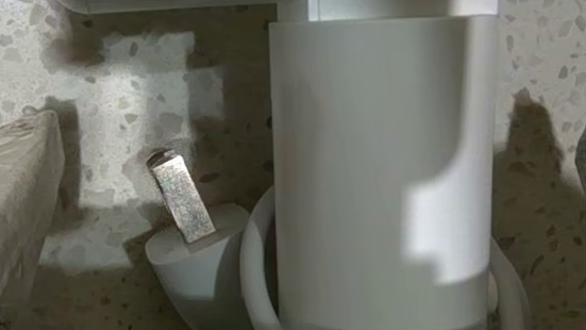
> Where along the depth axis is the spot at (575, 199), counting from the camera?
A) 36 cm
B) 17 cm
B) 17 cm
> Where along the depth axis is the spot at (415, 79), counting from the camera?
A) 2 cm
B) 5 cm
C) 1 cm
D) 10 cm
D) 10 cm
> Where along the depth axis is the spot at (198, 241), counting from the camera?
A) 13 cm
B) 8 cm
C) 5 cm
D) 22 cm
A) 13 cm
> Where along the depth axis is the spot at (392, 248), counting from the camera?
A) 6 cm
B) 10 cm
B) 10 cm
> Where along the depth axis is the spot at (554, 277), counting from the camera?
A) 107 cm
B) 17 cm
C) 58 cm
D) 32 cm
B) 17 cm
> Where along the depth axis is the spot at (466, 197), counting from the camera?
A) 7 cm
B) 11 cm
B) 11 cm
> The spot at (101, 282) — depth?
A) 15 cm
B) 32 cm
A) 15 cm
